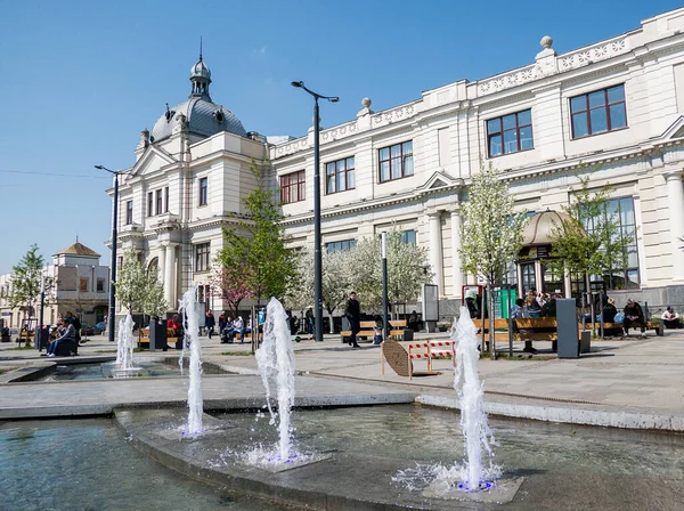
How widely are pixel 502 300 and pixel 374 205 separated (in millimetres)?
16970

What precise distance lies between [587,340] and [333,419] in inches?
368

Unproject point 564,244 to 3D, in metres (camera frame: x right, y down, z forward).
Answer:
(7.94, -0.39, 19.66)

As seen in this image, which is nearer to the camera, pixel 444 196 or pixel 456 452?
pixel 456 452

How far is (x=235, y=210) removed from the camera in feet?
144

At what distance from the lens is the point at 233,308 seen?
3781 centimetres

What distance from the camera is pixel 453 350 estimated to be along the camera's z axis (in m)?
11.7

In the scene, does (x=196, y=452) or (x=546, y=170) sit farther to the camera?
(x=546, y=170)

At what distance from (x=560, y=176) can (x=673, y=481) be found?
27.6 metres

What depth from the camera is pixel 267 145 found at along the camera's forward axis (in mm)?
46156

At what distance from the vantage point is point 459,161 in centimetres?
3319

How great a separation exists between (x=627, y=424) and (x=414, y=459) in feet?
9.20

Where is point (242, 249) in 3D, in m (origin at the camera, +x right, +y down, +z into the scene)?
(-3.43, -0.22, 18.95)

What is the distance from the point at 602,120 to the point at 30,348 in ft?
102

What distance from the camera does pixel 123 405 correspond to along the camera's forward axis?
778 centimetres

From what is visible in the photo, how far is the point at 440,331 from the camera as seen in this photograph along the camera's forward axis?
98.4ft

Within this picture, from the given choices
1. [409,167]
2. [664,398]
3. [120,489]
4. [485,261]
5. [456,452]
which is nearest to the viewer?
[120,489]

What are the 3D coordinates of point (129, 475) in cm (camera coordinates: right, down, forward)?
(-182, 188, 473)

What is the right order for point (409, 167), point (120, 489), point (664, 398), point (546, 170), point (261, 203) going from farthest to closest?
point (409, 167) > point (546, 170) > point (261, 203) > point (664, 398) > point (120, 489)

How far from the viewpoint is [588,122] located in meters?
29.0

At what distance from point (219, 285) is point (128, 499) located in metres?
36.5

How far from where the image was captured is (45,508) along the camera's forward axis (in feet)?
12.8

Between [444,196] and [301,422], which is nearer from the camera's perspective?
[301,422]
